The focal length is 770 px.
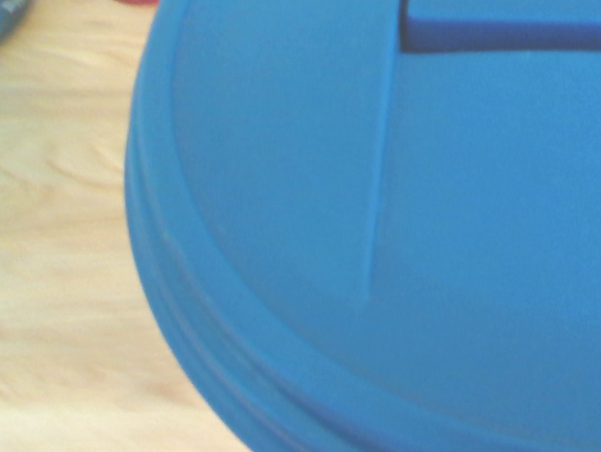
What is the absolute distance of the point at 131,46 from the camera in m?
0.555

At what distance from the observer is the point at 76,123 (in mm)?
521

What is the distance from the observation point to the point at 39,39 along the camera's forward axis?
1.827 ft

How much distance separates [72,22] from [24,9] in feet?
0.107

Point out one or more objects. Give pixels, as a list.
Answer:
- blue lid (462, 232)

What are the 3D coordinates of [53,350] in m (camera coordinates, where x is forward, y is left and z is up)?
(0.441, 0.141, -0.071)

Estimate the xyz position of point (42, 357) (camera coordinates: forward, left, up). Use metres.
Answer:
(0.439, 0.146, -0.075)

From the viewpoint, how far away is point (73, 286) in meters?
0.462

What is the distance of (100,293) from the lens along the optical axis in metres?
0.459

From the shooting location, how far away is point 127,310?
454mm

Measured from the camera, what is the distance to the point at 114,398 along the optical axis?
428 millimetres

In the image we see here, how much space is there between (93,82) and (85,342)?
19.1cm

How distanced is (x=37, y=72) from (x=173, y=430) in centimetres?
27.4

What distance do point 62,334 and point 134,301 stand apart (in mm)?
45

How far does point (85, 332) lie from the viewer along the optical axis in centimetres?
44.7

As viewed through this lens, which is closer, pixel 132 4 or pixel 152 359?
pixel 152 359
